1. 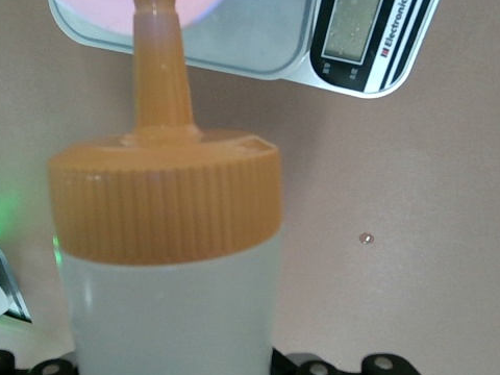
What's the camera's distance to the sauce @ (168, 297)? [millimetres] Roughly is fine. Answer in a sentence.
Seen from the camera, the sauce @ (168, 297) lies at a depth of 75 mm.

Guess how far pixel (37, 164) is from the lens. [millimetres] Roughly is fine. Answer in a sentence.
Pixel (37, 164) lies at roughly 367 mm from the camera.

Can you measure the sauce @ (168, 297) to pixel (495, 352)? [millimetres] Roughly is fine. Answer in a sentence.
Taking depth into account, the sauce @ (168, 297) and pixel (495, 352) are 372 mm apart.

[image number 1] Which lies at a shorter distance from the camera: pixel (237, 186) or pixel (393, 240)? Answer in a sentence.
Of pixel (237, 186) and pixel (393, 240), nearest the camera position is pixel (237, 186).

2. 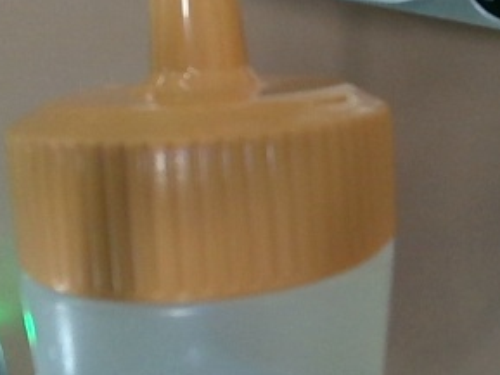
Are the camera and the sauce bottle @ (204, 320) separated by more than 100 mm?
No.

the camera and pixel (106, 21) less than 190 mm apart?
No.

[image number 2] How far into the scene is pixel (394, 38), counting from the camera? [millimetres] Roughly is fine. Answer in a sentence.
Pixel (394, 38) is at a depth of 266 mm.

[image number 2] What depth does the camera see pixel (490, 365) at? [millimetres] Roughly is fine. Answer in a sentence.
Relative to the camera, pixel (490, 365) sits at a depth of 297 mm.

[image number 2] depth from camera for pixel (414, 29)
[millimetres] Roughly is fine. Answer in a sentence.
Relative to the camera, pixel (414, 29) sits at a depth of 260 mm.

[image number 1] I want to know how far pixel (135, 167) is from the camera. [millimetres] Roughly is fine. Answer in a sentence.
The estimated depth of pixel (135, 167) from the camera is 68 mm.

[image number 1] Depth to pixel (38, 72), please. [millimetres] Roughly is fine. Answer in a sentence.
In camera coordinates, pixel (38, 72) has a depth of 299 mm.

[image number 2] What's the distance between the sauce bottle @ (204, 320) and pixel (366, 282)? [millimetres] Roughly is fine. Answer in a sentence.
The Euclidean distance from the sauce bottle @ (204, 320) to pixel (366, 282) measures 221 mm.

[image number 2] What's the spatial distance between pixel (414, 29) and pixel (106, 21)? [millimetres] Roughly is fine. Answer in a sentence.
Taking depth into account, pixel (414, 29) and pixel (106, 21) are 170 mm apart.

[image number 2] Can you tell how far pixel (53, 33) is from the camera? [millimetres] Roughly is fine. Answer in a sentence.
Pixel (53, 33) lies at roughly 380 mm from the camera.

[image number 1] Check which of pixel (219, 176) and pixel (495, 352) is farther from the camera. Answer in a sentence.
Between pixel (219, 176) and pixel (495, 352), the more distant from the lens is pixel (495, 352).

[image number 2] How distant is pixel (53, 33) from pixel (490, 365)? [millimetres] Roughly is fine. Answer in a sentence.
Pixel (490, 365) and pixel (53, 33) sit about 287 mm from each other.

